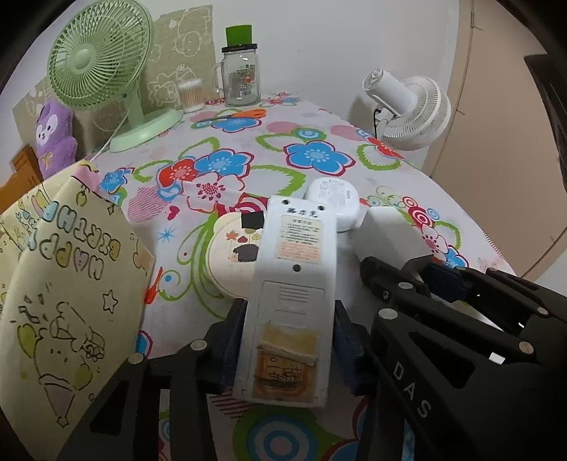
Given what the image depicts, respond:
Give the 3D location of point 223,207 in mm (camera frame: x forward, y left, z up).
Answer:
(182, 54, 35)

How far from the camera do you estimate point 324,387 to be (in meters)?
0.082

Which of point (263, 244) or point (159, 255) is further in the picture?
point (159, 255)

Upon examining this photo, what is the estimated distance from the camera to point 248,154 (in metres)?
0.239

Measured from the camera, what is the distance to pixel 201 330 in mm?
120

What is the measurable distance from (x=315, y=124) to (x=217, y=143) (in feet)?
0.507

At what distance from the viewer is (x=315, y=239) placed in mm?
120

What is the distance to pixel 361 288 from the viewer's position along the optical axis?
13.6cm

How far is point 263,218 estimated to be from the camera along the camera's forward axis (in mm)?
159

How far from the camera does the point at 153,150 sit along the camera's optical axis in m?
0.271

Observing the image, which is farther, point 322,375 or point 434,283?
point 434,283

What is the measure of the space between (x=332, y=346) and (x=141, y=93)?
60.6 cm

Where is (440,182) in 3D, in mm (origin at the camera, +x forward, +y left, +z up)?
(938, -852, 361)

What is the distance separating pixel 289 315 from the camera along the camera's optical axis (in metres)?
0.099

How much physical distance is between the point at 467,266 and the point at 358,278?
4.50 inches

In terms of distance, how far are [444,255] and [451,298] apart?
0.237 feet

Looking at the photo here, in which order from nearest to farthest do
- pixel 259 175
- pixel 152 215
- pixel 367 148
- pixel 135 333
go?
pixel 135 333 < pixel 152 215 < pixel 259 175 < pixel 367 148
